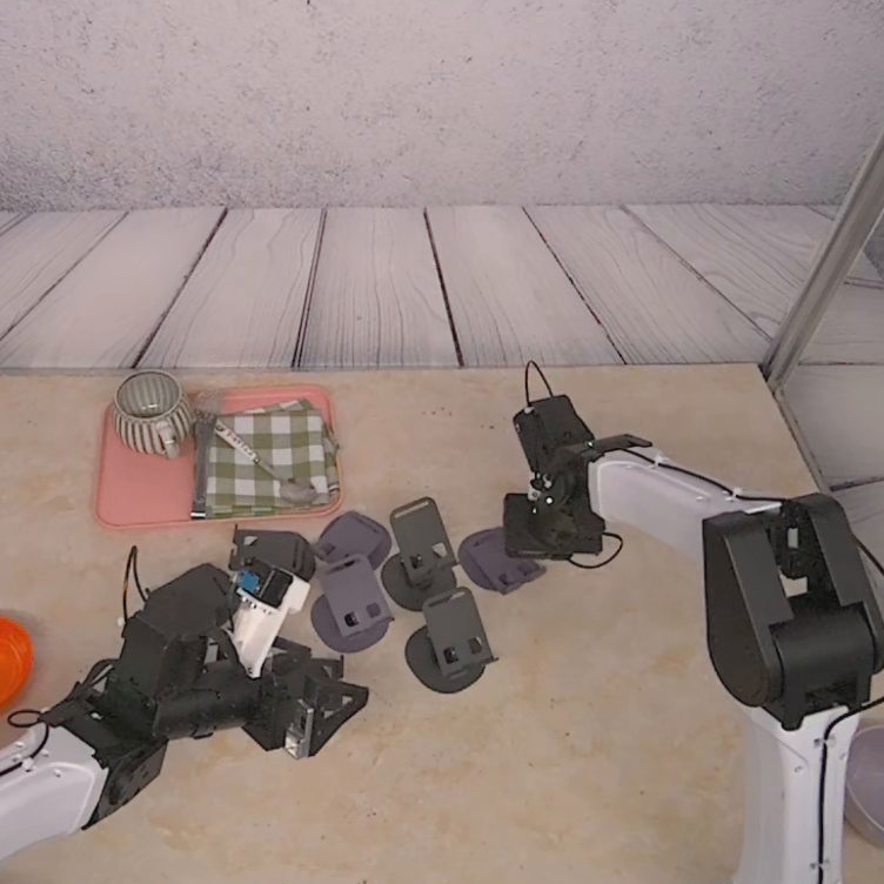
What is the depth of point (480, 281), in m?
1.165
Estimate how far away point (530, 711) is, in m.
0.921
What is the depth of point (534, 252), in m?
1.137
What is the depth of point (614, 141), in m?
1.017
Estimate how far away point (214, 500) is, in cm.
107.1
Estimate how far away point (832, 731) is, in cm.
58.4
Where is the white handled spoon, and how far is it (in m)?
(302, 491), 1.078 m
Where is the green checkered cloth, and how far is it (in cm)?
(294, 440), 114.4 cm
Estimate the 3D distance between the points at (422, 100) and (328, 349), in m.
0.381
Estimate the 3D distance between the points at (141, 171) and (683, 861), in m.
0.920
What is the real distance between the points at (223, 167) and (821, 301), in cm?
78.4
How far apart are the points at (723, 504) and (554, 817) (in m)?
0.395
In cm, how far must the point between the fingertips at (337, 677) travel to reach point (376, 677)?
14.1
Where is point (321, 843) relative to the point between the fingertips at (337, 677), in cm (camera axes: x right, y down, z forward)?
-1.5, 16.2, 2.0
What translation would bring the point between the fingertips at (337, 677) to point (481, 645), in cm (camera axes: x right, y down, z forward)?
15.1, -0.7, 9.7
